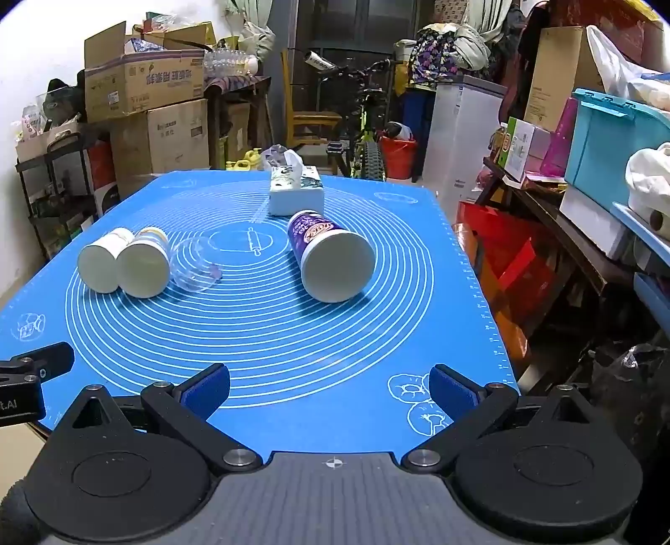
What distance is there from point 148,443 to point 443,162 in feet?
5.691

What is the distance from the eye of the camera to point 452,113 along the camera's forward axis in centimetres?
129.9

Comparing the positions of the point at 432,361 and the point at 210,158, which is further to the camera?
the point at 210,158

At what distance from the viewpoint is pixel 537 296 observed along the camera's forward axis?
0.738 metres

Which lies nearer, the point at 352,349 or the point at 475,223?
the point at 352,349

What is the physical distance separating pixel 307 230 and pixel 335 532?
1.046 ft

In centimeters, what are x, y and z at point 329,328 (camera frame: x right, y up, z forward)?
(-0.3, -3.2, 31.1)

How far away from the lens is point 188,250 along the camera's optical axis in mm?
406

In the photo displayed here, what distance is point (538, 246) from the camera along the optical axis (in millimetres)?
761

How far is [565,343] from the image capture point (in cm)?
67.8

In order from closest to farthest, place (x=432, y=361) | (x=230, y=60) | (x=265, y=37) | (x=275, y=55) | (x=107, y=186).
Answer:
(x=432, y=361), (x=107, y=186), (x=230, y=60), (x=265, y=37), (x=275, y=55)

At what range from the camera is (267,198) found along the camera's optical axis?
0.563 m

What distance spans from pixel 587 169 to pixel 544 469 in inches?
32.50

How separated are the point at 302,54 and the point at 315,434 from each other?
9.647 feet

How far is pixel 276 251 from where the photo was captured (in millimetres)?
417

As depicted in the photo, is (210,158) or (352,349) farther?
(210,158)

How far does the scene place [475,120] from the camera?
1188mm

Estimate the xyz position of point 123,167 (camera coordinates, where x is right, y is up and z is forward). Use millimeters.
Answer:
(-831, 512, 967)

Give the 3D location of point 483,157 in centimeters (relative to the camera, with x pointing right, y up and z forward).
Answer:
(66.8, 61.1, 117.8)

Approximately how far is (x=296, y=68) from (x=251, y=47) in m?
0.908

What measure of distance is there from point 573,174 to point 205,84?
55.78 inches

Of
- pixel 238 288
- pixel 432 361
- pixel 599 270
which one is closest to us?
pixel 432 361

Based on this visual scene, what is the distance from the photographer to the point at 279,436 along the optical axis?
21.6cm
